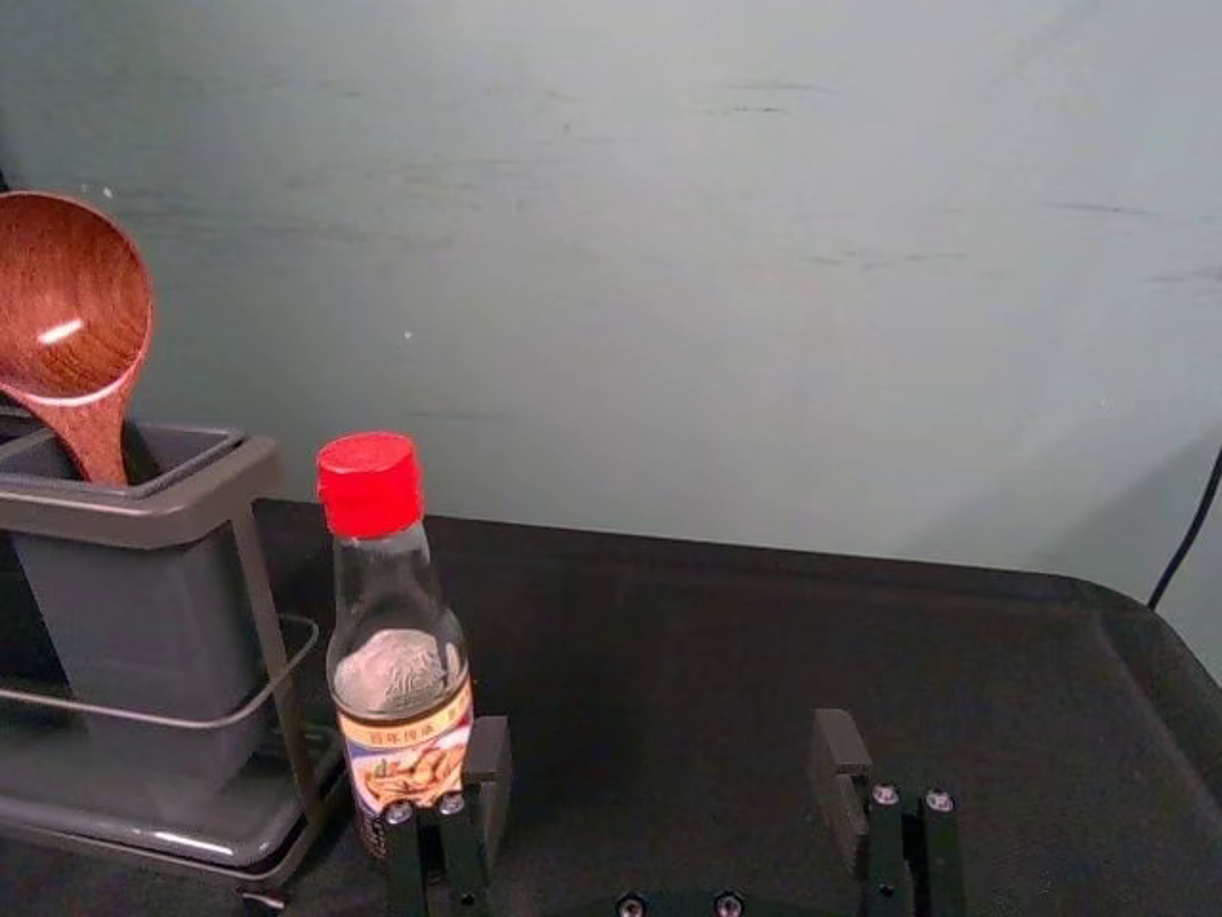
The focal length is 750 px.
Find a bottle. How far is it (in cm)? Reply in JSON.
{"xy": [396, 654], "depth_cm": 25.1}
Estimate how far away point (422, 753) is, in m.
0.26
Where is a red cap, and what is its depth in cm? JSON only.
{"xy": [371, 495], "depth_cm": 22.6}
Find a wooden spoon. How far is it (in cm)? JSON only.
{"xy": [73, 277], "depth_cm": 25.3}
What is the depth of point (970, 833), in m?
0.33
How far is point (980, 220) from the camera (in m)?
0.68
